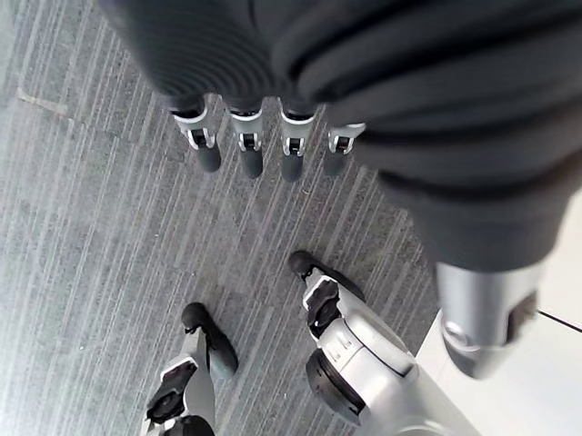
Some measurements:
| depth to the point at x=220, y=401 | 27.5 inches |
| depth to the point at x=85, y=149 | 23.1 inches |
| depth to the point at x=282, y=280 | 25.0 inches |
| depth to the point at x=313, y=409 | 27.4 inches |
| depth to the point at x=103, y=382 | 27.3 inches |
